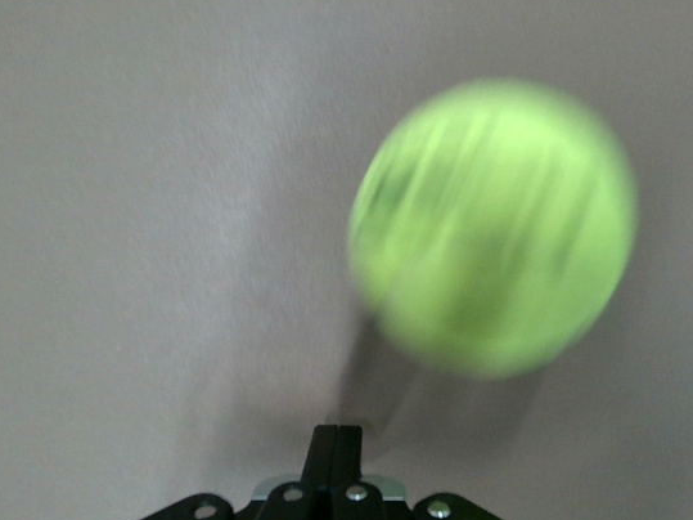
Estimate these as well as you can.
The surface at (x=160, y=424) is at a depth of 6.2 in.
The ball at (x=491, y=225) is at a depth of 5.7 in.
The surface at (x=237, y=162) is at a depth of 6.0 in.
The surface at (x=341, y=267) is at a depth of 6.0 in.
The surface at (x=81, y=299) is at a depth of 6.1 in.
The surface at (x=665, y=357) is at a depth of 6.0 in.
